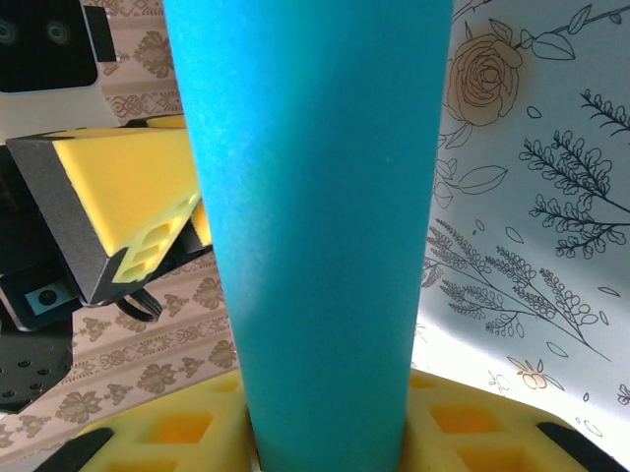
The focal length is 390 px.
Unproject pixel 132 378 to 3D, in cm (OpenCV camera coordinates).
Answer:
(-34.6, 26.6, 71.0)

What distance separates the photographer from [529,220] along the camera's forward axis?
0.114 metres

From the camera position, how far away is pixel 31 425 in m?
0.645

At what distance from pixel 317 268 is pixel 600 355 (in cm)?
10.0

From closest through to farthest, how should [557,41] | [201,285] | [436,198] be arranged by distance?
[557,41] → [436,198] → [201,285]

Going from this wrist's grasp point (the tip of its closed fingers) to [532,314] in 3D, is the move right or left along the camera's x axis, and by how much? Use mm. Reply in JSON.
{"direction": "right", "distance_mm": 67}

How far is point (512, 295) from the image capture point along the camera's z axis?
0.414 feet

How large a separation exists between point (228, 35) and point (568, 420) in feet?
0.465

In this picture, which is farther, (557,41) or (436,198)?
(436,198)

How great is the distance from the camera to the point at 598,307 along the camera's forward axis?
0.101 metres

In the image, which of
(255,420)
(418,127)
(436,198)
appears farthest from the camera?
(436,198)

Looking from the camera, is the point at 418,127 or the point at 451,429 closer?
the point at 418,127

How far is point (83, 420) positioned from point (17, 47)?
0.742m

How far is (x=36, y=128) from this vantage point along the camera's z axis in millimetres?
148

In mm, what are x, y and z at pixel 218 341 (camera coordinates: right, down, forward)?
(-202, 215, 777)

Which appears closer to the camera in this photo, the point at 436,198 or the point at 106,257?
the point at 106,257

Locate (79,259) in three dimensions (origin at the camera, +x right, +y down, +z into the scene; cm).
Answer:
(-7.3, 0.7, 11.6)

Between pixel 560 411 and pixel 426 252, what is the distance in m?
0.071

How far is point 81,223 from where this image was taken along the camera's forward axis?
10.7cm

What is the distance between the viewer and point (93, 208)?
0.335 feet

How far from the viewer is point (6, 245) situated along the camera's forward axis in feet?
0.427

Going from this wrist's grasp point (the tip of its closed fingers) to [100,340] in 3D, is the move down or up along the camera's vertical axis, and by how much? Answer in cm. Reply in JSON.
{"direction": "down", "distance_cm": 14.8}

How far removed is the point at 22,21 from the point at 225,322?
687mm

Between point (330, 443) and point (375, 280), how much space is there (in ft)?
0.099

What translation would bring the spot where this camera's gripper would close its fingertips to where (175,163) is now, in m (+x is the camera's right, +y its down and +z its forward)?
(-0.040, -0.055, 0.011)

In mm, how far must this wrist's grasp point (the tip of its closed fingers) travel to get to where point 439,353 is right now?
95

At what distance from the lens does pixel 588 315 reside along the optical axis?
104 millimetres
